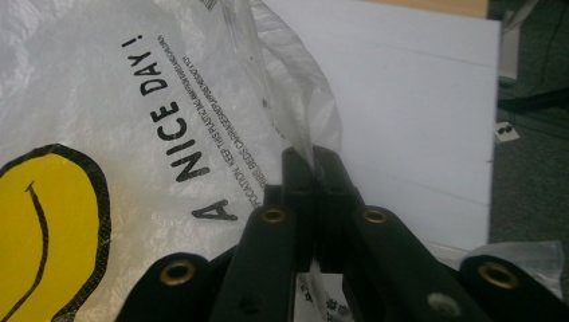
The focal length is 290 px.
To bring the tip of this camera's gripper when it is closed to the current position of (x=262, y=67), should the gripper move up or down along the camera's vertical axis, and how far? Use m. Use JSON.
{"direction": "up", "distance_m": 0.060}

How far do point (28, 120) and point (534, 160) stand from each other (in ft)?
4.058

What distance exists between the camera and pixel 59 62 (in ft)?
0.630

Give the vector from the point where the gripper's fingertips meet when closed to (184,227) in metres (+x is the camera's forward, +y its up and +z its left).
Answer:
(0.004, -0.020, 0.049)

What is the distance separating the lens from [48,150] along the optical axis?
15.6cm

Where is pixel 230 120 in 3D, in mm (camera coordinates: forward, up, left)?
(158, 22, 29)

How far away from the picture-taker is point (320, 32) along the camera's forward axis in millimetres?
204

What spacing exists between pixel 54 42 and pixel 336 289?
242 millimetres

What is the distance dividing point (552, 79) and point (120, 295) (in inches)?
60.27

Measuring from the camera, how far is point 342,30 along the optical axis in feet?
0.677

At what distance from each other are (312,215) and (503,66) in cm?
141.2

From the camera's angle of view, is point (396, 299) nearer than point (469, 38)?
Yes

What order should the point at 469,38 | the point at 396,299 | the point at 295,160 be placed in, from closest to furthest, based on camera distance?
1. the point at 396,299
2. the point at 295,160
3. the point at 469,38

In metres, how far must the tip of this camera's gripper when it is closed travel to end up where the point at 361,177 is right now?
0.043

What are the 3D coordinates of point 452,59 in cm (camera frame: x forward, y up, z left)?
(18.8, 6.6, -10.9)

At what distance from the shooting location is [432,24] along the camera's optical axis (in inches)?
8.19

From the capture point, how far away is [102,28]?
8.14 inches

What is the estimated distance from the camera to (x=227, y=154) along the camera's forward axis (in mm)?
142

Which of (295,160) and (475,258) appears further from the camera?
(295,160)

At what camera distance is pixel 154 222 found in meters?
0.118

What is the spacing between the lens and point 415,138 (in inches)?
6.13

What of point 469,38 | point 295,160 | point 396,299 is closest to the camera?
point 396,299

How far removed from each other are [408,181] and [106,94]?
0.586 ft

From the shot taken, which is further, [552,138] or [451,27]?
[552,138]

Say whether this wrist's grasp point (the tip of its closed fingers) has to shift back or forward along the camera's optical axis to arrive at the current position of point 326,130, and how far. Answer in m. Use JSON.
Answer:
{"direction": "forward", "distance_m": 0.029}

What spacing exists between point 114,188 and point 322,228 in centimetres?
11.3

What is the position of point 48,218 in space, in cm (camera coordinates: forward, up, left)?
(13.7, -2.7, 11.1)
